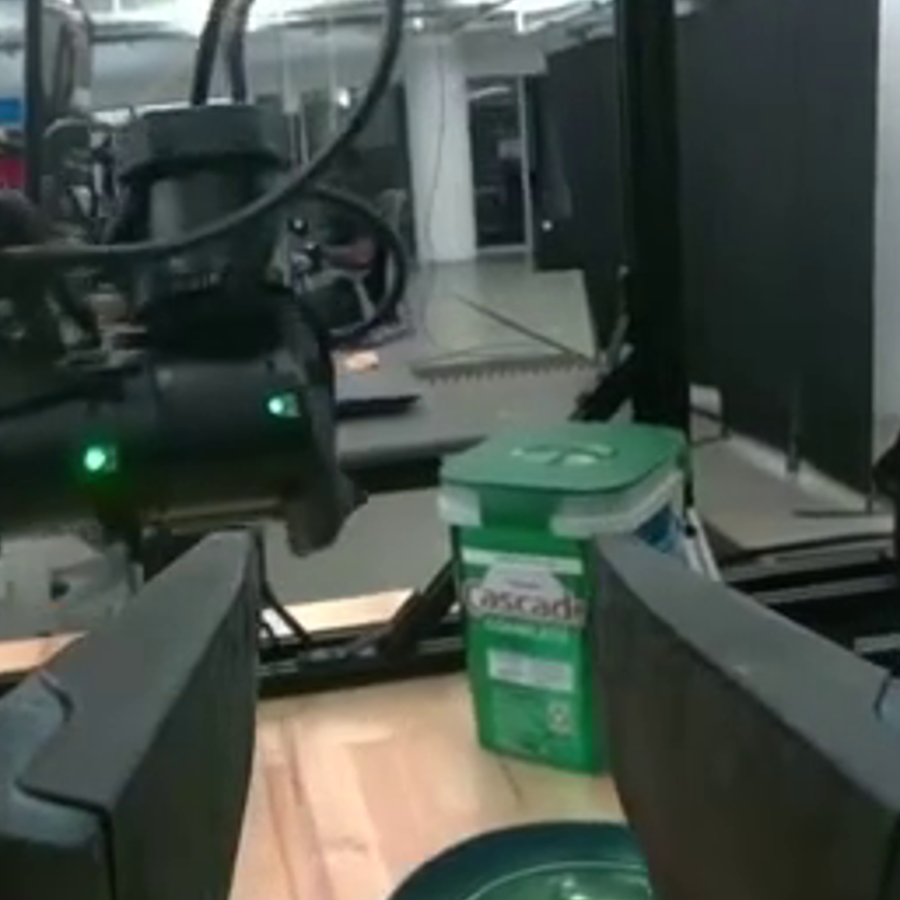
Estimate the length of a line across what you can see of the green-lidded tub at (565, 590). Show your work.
Physical size ≈ 23.2 cm
Edges: (563, 421), (563, 772)
Size in the image = 772 − 421 = 351 px
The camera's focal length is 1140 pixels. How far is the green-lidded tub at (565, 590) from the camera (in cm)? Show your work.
Depth = focal length × physical size ÷ size in the image = 1140 × 23.2 ÷ 351 = 75.4 cm
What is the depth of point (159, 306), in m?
0.370
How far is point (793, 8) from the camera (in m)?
3.585
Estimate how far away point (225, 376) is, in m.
0.362
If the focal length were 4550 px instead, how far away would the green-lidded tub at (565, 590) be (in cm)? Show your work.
Depth = focal length × physical size ÷ size in the image = 4550 × 23.2 ÷ 351 = 300.7 cm
